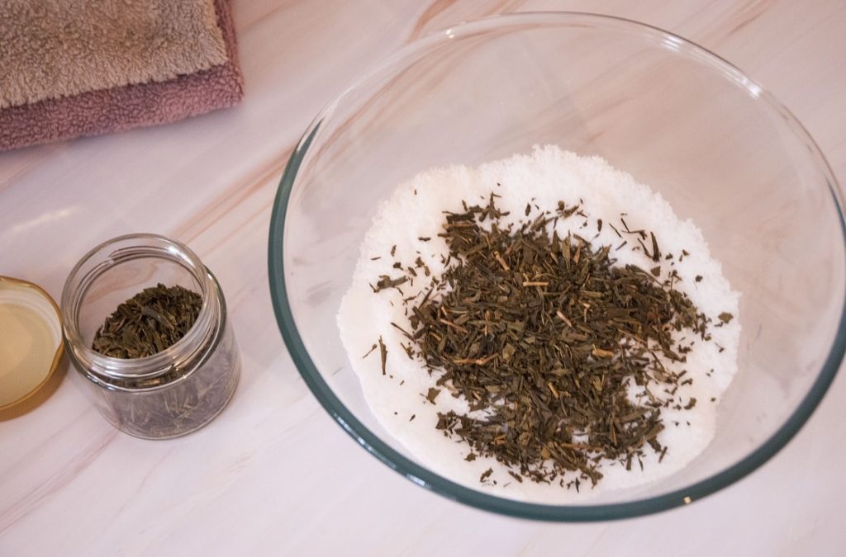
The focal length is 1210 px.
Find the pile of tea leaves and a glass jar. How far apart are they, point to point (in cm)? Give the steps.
Pile of tea leaves: pixel (548, 343), depth: about 41.7 cm
Glass jar: pixel (160, 375), depth: about 40.2 cm
Offset in the image plane: about 13.1 cm
Depth offset = 41.7 - 40.2 = 1.5 cm
Straight-line distance = sqrt(offset in the image plane^2 + depth offset^2) = sqrt(13.1^2 + 1.5^2) = 13.2 cm
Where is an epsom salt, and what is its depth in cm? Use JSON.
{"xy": [537, 190], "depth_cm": 44.8}
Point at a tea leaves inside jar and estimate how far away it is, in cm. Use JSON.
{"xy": [148, 322], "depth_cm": 41.7}
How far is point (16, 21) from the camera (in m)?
0.42
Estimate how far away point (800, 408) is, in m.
0.39
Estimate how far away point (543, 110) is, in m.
0.46
